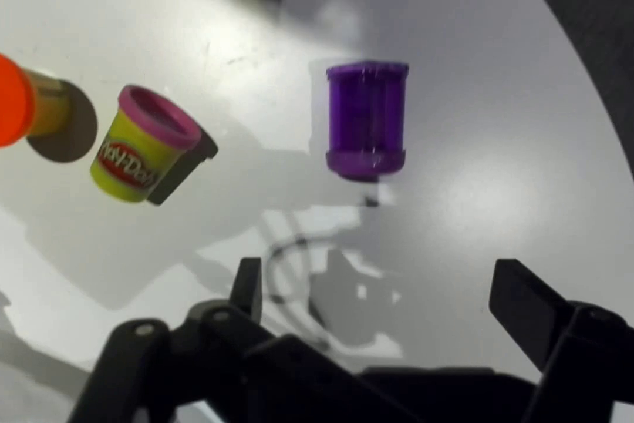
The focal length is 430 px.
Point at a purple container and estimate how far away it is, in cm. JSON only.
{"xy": [367, 118], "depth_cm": 23.3}
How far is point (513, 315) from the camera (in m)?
0.144
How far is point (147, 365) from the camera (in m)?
0.095
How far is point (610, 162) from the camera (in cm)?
26.5
